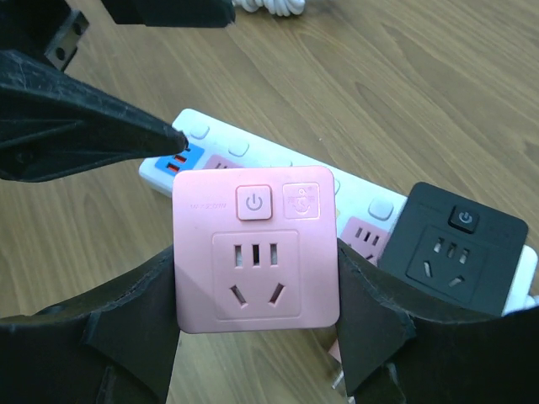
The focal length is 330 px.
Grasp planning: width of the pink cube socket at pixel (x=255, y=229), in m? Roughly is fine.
0.06 m
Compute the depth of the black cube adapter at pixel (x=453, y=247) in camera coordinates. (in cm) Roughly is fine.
17 cm
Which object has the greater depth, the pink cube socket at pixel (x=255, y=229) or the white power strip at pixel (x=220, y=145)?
The white power strip
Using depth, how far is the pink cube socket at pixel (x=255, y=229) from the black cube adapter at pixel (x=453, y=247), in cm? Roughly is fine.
11 cm
